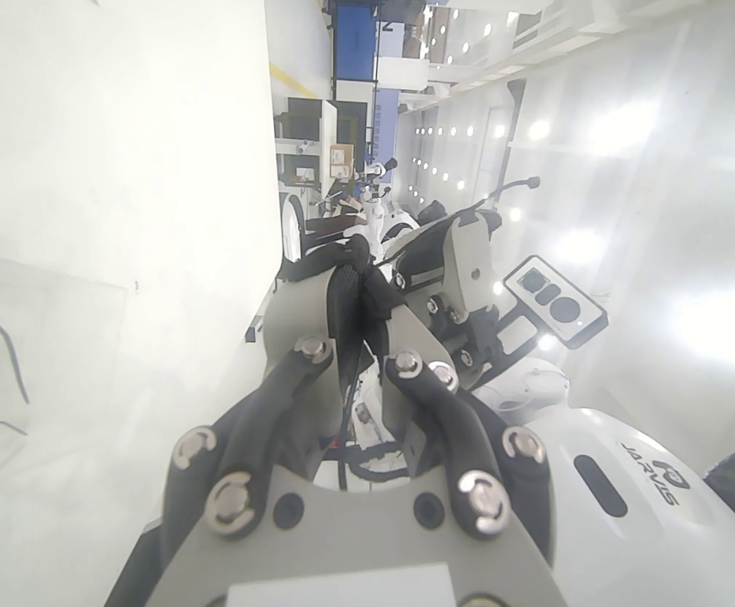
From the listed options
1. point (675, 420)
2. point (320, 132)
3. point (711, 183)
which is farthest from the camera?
point (675, 420)

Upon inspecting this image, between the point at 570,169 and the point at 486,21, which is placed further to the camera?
the point at 486,21

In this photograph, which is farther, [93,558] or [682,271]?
[682,271]

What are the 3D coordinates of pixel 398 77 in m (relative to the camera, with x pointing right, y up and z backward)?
(0.553, 4.074, -5.517)

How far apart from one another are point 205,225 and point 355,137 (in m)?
2.709

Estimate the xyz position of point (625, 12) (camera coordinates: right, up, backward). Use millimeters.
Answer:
(3031, 3431, -3557)

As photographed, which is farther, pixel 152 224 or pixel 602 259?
pixel 602 259

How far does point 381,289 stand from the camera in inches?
5.33

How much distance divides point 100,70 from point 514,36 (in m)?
6.846

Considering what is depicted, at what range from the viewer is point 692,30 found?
3032 mm

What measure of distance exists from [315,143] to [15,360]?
7.046 ft

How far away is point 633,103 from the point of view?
3.579m

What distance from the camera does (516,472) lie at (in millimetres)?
74

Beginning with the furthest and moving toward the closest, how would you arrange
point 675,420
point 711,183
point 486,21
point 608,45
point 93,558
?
1. point 486,21
2. point 608,45
3. point 675,420
4. point 711,183
5. point 93,558

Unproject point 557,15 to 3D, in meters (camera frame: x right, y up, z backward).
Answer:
(2.645, 4.013, -4.217)

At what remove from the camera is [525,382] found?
0.574 meters

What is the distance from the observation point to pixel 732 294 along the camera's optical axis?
2.829 meters

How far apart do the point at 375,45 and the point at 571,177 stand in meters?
3.604

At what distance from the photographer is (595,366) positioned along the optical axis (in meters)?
4.185

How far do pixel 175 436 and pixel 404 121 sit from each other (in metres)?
7.024

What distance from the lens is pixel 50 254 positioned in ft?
0.653

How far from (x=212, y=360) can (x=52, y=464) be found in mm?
228

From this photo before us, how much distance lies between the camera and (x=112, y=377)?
261mm
